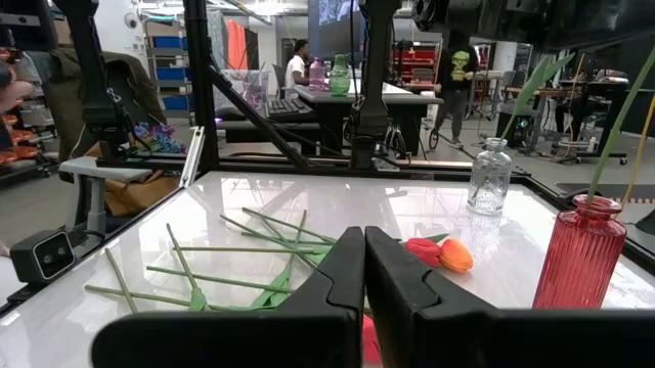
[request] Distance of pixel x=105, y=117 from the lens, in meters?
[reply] 0.757
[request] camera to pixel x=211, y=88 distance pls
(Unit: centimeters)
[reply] 73.1
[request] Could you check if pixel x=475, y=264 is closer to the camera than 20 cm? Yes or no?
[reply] No
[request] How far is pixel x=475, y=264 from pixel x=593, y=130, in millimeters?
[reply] 5062
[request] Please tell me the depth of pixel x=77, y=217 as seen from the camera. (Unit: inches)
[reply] 45.8
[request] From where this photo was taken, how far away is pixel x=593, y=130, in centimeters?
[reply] 426.4
